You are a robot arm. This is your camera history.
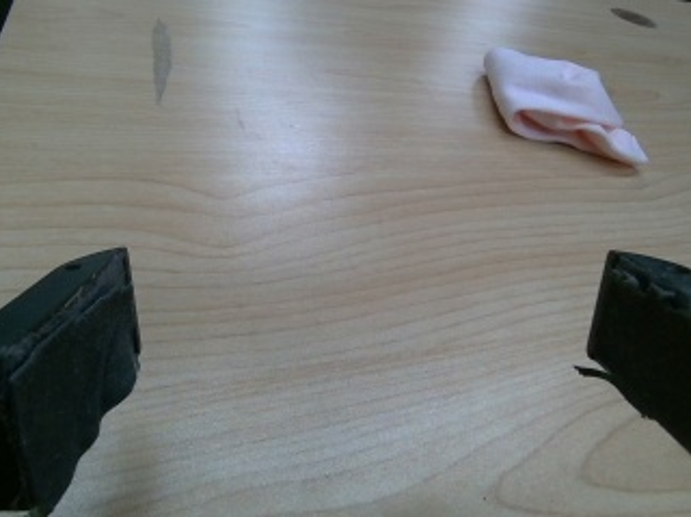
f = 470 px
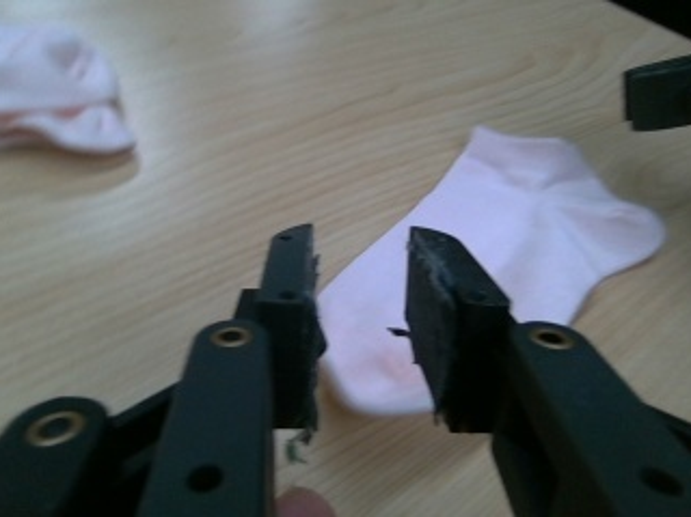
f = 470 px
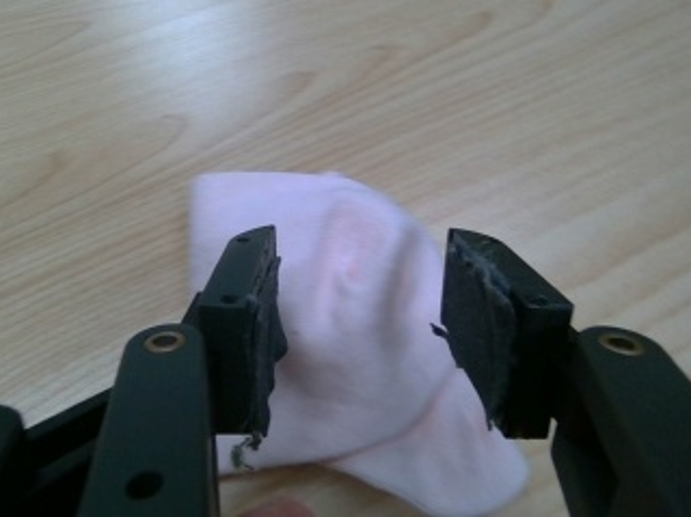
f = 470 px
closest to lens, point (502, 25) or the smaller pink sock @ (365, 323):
The smaller pink sock @ (365, 323).
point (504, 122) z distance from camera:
17.5 centimetres.
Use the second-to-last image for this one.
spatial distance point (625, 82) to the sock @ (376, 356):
16.5 centimetres.
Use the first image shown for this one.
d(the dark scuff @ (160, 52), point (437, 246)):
17.4 centimetres.
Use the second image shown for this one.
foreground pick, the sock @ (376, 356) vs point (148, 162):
The sock @ (376, 356).
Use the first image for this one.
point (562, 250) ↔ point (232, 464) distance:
15.4 centimetres.
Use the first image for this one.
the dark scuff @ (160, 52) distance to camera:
23.5 centimetres.
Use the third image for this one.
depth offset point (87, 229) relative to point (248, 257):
5.1 centimetres.
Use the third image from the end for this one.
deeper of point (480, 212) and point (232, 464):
Point (480, 212).
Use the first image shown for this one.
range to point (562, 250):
19.8 centimetres.
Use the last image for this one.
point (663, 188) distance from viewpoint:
16.8 centimetres.
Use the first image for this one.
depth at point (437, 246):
18.1 centimetres.
